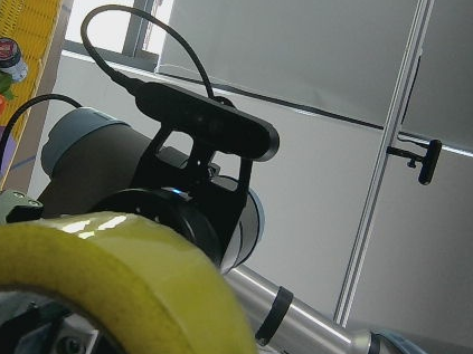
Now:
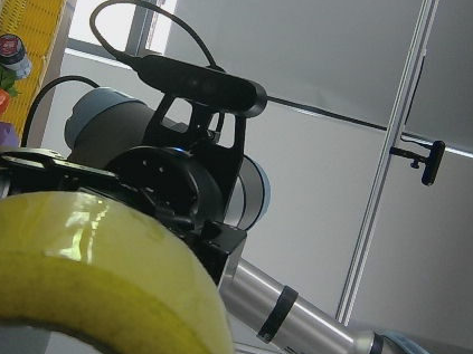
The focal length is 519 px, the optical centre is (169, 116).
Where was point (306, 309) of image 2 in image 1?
[303, 311]
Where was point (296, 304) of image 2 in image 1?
[292, 306]
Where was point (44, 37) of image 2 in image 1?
[40, 40]
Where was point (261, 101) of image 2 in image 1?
moved
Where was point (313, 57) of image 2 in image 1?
[310, 57]
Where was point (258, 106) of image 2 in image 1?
moved
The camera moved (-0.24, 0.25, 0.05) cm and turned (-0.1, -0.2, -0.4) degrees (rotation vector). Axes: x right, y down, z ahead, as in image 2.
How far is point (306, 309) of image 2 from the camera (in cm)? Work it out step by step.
Match in image 1: (303, 311)
Lens distortion: small
With the camera's turn undone = (303, 311) rotated by (0.1, 0.2, 0.4) degrees = (303, 311)
Disparity in x = 303 - 306 = -3 px, too small to triangulate
Depth by eye ≈ 68.1 cm
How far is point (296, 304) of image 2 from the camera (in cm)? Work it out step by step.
Match in image 1: (292, 306)
Lens distortion: small
With the camera's turn undone = (292, 306) rotated by (0.1, 0.2, 0.4) degrees = (293, 306)
Disparity in x = 293 - 296 = -3 px, too small to triangulate
Depth by eye ≈ 67.7 cm
